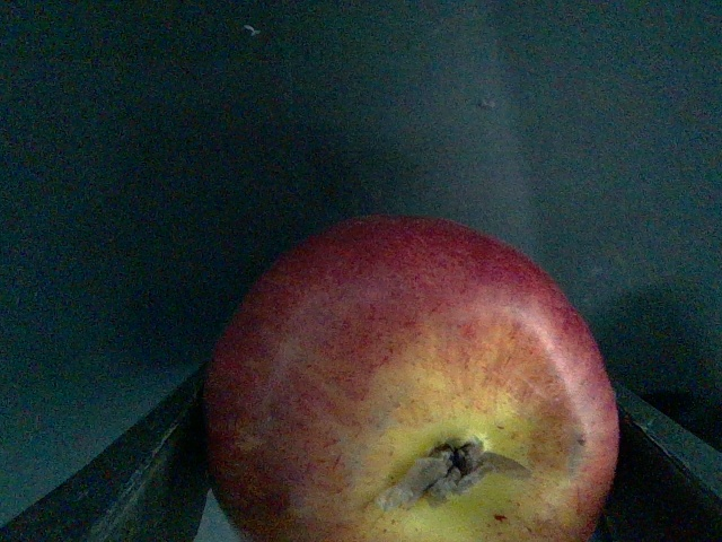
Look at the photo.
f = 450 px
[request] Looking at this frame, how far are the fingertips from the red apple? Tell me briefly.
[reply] The fingertips are 1.5 in from the red apple.
